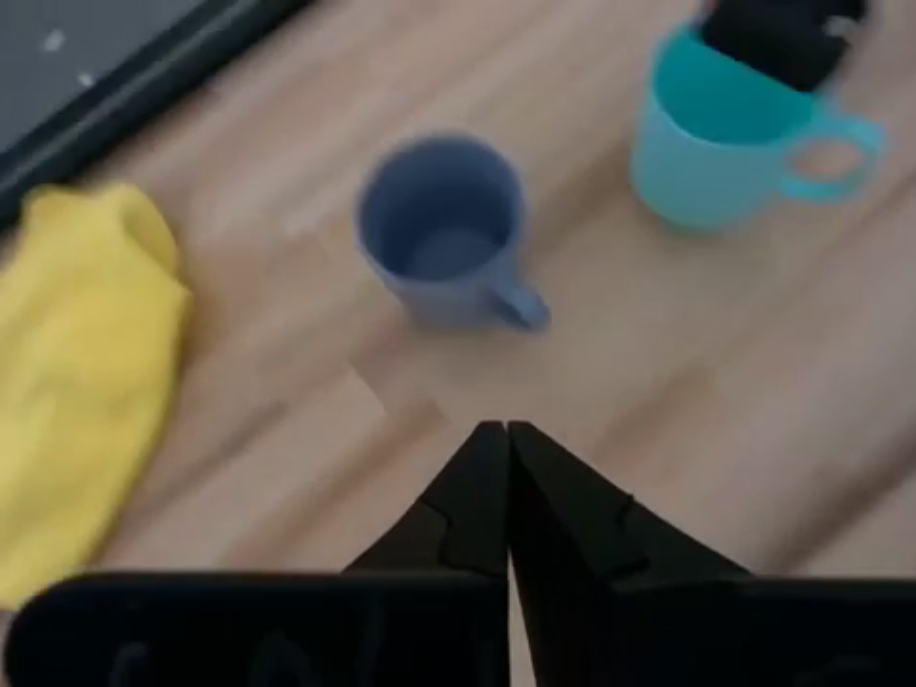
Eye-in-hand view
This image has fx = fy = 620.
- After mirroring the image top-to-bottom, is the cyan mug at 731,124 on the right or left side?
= right
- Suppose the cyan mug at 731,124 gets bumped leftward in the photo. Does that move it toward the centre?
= yes
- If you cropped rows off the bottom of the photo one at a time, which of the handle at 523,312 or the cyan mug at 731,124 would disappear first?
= the handle
